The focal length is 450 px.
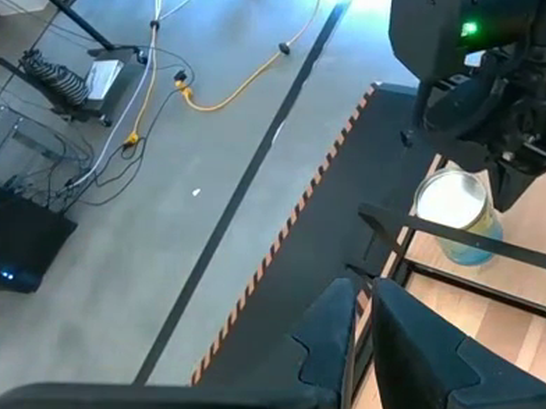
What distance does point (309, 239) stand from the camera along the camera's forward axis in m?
1.732

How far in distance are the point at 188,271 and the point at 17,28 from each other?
3.137m

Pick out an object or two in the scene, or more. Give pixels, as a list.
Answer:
- blue label (460, 248)

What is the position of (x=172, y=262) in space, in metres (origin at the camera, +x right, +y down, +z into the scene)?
(-0.463, 0.270, 2.143)

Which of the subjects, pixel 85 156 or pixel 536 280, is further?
pixel 85 156

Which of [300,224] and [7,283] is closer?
[300,224]

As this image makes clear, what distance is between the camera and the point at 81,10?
13.969ft

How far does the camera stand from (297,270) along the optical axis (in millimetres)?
1700

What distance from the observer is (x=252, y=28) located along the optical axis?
2687 millimetres

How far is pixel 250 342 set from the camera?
1667 mm

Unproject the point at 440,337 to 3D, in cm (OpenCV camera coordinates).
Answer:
(2.7, 2.2, 7.0)

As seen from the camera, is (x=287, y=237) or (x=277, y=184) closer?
(x=287, y=237)

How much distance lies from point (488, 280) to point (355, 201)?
4.109ft

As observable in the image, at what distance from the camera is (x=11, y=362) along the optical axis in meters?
2.473

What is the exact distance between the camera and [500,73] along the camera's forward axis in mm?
286

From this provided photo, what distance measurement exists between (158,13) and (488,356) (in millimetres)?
3756

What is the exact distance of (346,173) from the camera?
178.5cm

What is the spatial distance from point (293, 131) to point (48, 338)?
64.59 inches
